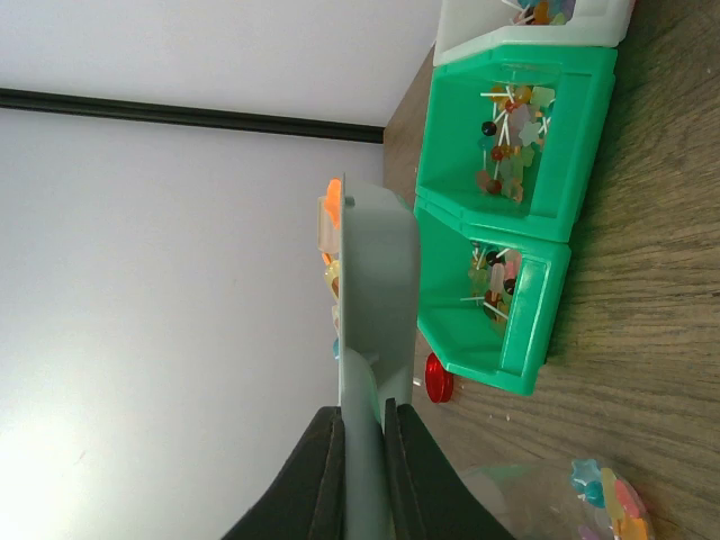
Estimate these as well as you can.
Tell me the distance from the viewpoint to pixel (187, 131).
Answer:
The camera is 92.9 cm from pixel (187, 131).
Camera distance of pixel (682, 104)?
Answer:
Roughly 24.3 cm from the viewpoint.
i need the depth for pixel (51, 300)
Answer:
It's 84.2 cm away.
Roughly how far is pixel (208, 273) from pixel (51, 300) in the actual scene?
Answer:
Approximately 29.9 cm.
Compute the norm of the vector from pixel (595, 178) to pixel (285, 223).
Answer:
Roughly 71.0 cm in a straight line.
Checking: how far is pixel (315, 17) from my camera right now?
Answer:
Maybe 64.1 cm.
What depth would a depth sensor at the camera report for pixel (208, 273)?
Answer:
Looks like 89.7 cm.
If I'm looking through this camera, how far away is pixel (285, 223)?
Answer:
It's 93.9 cm away.
